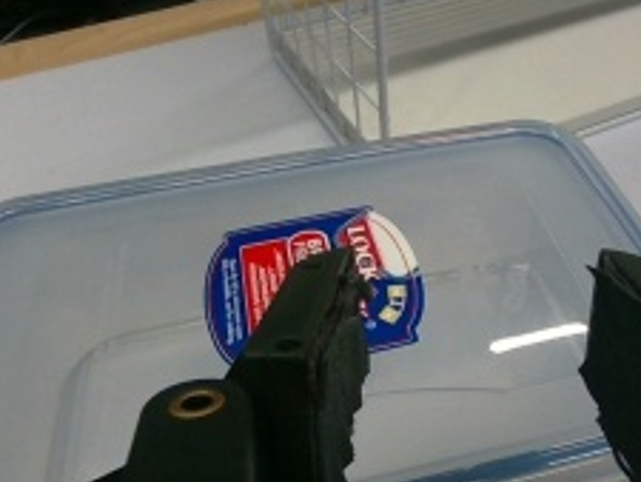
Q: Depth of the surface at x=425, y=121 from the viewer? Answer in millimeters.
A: It's roughly 305 mm from the lens.
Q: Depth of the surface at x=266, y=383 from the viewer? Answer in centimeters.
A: 8 cm or so.
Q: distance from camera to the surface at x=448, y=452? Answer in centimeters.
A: Maybe 20 cm.
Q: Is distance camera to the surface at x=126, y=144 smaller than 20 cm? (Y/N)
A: N
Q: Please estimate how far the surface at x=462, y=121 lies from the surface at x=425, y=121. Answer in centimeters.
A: approx 2 cm
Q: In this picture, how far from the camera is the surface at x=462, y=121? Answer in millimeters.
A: About 303 mm.
